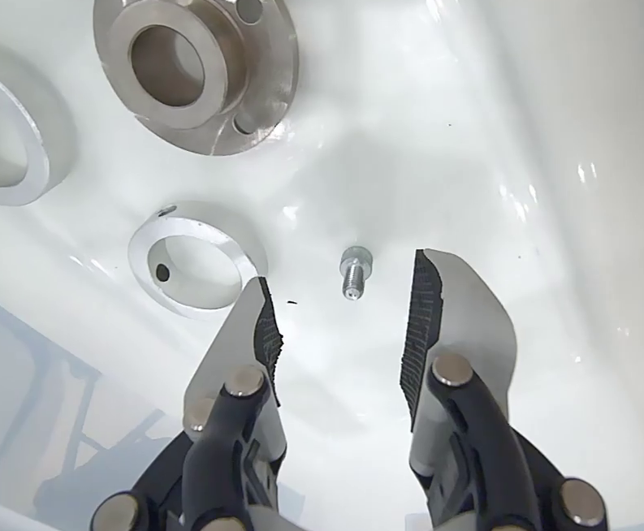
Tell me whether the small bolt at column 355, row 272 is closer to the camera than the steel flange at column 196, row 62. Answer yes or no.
no
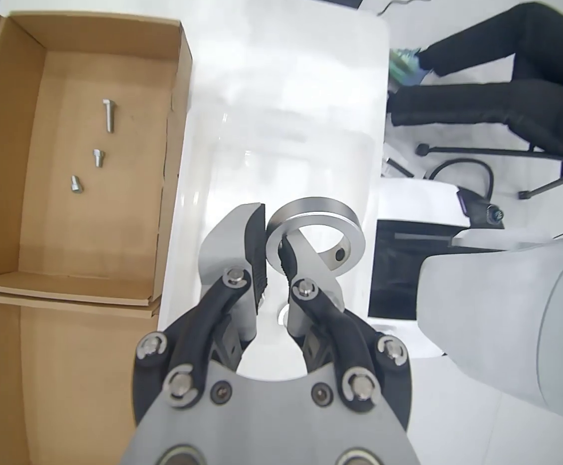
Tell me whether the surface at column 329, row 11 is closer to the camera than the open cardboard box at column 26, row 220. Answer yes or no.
no
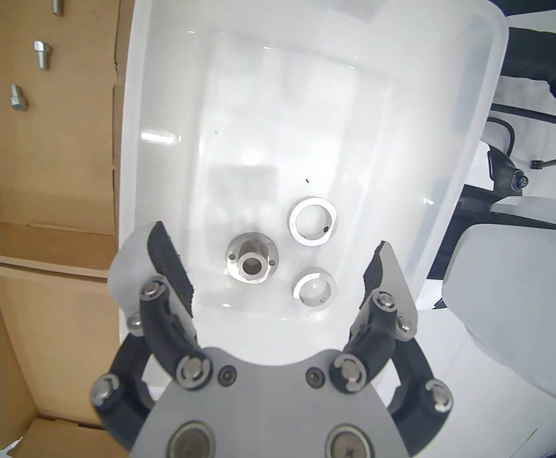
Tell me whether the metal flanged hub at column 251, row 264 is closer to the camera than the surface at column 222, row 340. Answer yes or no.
yes
